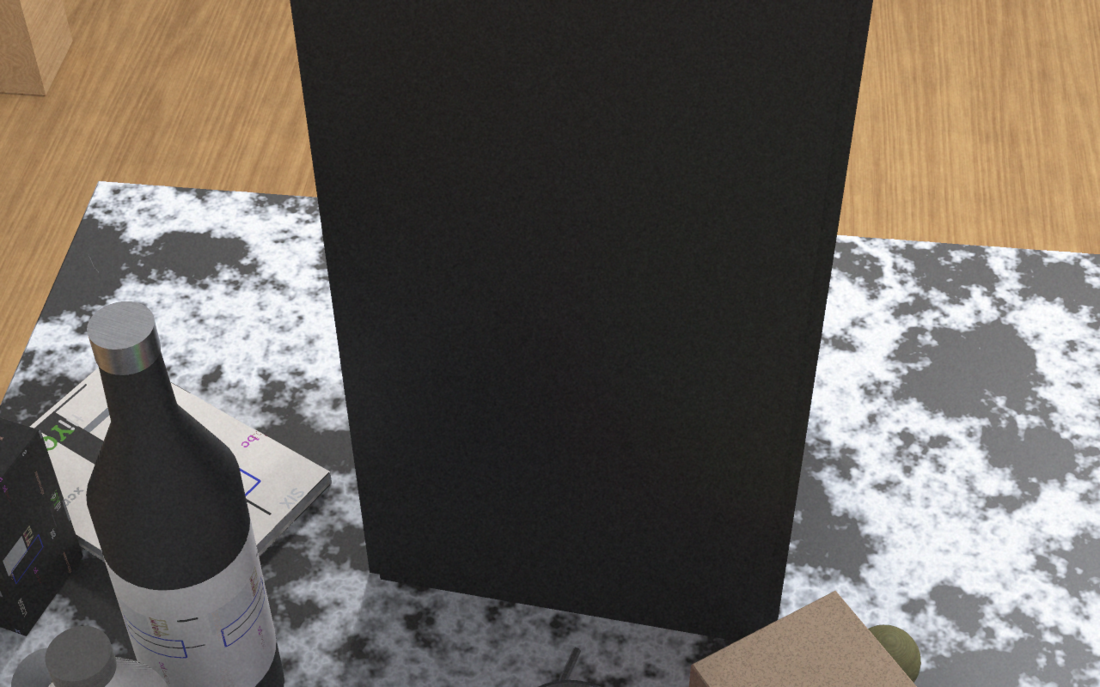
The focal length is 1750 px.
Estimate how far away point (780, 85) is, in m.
0.730
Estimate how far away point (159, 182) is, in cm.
247.9
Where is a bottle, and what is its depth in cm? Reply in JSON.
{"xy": [174, 522], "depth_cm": 84.3}
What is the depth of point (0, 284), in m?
2.340
